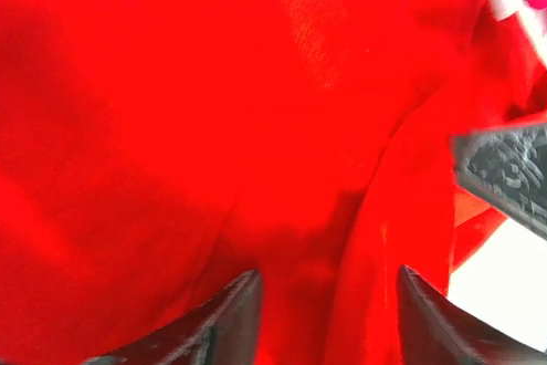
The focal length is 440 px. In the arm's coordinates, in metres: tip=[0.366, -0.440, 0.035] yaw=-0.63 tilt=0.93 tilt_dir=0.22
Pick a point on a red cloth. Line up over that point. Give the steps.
Red cloth: at (190, 121)
Spot straight below the gripper: (311, 270)
Error right in the image: about -0.041 m
Error up in the image: about 0.052 m
Image right, in the arm's axes = (cos(yaw), sin(yaw)) = (cos(-0.63), sin(-0.63)) = (0.808, -0.589)
Image up, in the arm's axes = (-sin(yaw), cos(yaw)) = (0.589, 0.808)
Move = error right * image right + error up * image up = -0.041 * (0.808, -0.589) + 0.052 * (0.589, 0.808) = (-0.003, 0.066) m
Goal = tip + move = (0.366, -0.440) + (-0.003, 0.066) = (0.363, -0.374) m
Distance to move = sqrt((-0.003)^2 + 0.066^2) = 0.066 m
Lined up to begin with (within 0.02 m)? 0.066 >= 0.02, so no
